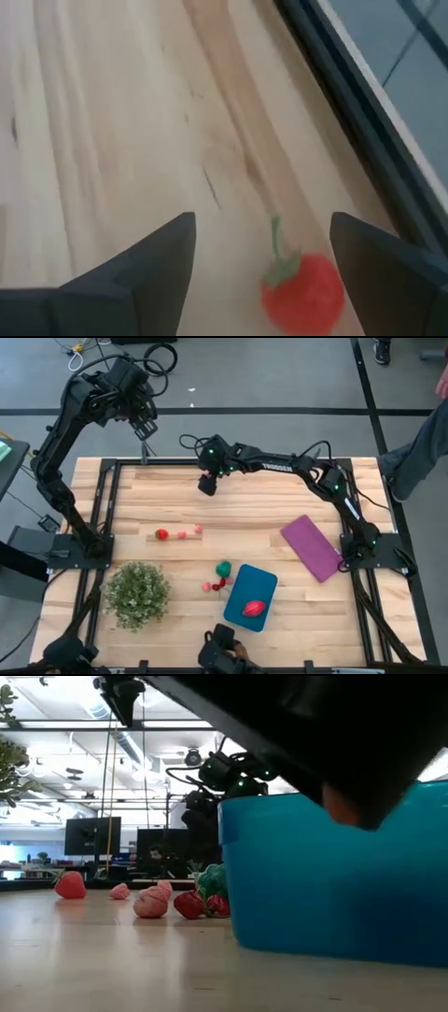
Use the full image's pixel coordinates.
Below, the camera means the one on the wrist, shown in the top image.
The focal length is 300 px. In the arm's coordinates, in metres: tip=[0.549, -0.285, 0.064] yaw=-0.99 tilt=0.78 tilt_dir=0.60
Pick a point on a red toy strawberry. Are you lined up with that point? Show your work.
Red toy strawberry: at (304, 291)
Where the gripper would land if lowered straight down: (259, 250)
Error right in the image ≈ 0.017 m
Error up in the image ≈ -0.023 m
Image right, in the arm's axes = (cos(yaw), sin(yaw)) = (cos(-0.99), sin(-0.99)) = (0.549, -0.836)
Image up, in the arm's axes = (-sin(yaw), cos(yaw)) = (0.836, 0.549)
Move = error right · image right + error up · image up = 0.017 · (0.549, -0.836) + (-0.023) · (0.836, 0.549) = (-0.010, -0.027) m
New position = tip + move = (0.549, -0.285) + (-0.010, -0.027) = (0.539, -0.312) m
Length of the move = √((-0.010)² + (-0.027)²) = 0.029 m
Lined up (within 0.02 m)? 0.029 ≥ 0.02, so no
